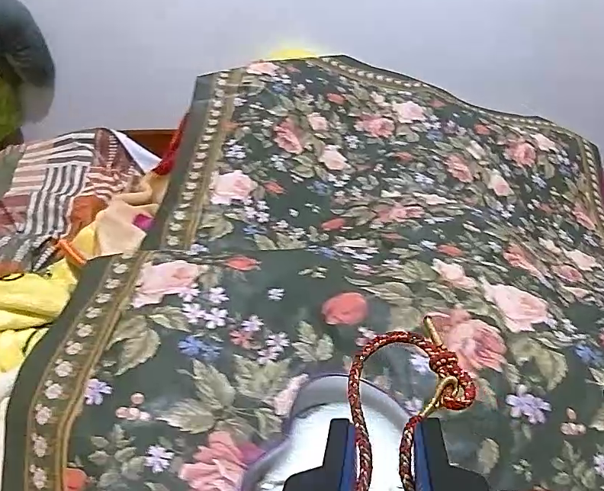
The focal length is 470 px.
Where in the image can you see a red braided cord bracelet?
(379, 426)

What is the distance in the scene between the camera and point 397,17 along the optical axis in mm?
1317

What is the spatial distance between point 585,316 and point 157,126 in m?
1.493

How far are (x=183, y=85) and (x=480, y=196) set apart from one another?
3.760 ft

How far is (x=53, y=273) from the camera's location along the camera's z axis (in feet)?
1.740

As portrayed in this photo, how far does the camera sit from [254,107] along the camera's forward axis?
63.4cm

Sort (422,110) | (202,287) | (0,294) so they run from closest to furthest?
(202,287), (0,294), (422,110)

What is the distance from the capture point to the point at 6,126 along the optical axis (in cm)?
134.0

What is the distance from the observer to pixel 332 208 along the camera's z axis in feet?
1.890

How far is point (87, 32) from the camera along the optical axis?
1326mm

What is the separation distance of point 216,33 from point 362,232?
1140 mm

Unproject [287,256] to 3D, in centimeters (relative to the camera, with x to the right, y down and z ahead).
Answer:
(-1.1, 0.8, 34.3)

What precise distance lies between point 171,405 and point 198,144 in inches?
16.74

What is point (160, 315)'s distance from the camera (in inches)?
11.40

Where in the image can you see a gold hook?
(435,400)

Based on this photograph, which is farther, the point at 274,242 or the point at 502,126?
the point at 502,126

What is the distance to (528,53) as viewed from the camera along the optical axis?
4.386 ft

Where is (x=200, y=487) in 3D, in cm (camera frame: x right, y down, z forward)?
(-5.3, 11.3, 20.1)

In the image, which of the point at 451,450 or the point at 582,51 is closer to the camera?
the point at 451,450
